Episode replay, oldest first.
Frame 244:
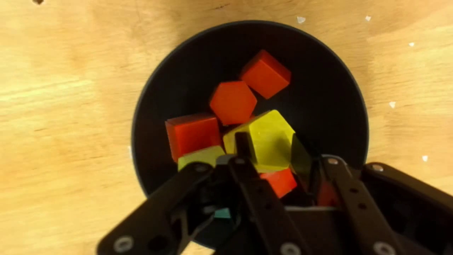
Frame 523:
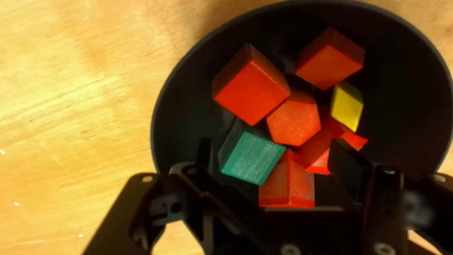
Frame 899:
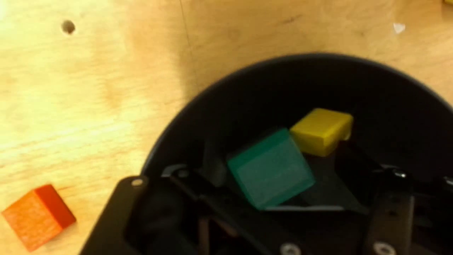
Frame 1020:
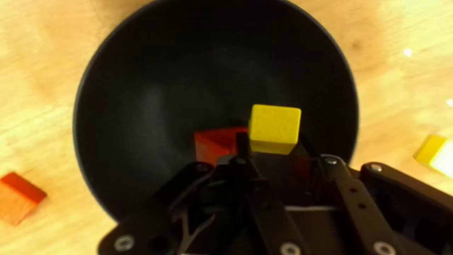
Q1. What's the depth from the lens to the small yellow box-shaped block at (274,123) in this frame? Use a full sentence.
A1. In this image, the depth of the small yellow box-shaped block at (274,123) is roughly 15.6 centimeters.

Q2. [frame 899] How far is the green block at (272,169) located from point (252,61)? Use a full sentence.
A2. The green block at (272,169) and point (252,61) are 7.8 centimeters apart.

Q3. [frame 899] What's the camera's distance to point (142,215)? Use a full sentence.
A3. The distance between the camera and point (142,215) comes out to 8.9 centimeters.

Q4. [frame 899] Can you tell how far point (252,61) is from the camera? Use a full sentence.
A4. The z-distance from the camera to point (252,61) is 18.0 centimeters.

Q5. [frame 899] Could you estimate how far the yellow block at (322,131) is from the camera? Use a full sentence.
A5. The camera is separated from the yellow block at (322,131) by 14.4 centimeters.

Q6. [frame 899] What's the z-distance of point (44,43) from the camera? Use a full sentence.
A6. Point (44,43) has a depth from the camera of 18.0 centimeters.

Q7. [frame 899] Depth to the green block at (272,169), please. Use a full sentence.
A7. The photo places the green block at (272,169) at a depth of 14.3 centimeters.

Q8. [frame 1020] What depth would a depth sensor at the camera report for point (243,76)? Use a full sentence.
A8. The distance between the lens and point (243,76) is 20.7 centimeters.

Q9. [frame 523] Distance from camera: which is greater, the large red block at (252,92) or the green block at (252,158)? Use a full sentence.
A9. Checking the large red block at (252,92) against the green block at (252,158), the farther from the camera turns out to be the green block.

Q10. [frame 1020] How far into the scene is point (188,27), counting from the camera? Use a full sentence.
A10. Along the camera's viewing axis, point (188,27) is 16.9 centimeters out.

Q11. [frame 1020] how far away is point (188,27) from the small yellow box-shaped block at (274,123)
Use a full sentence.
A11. Measured point to point, the small yellow box-shaped block at (274,123) and point (188,27) are 8.3 centimeters apart.

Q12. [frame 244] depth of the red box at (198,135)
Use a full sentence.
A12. Judging by eye, the red box at (198,135) is 19.7 centimeters from the camera.

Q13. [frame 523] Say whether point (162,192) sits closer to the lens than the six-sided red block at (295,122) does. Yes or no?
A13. Yes.

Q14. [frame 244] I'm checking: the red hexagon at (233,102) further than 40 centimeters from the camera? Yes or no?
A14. No.

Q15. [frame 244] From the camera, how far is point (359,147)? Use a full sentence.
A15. Judging by eye, point (359,147) is 20.0 centimeters from the camera.

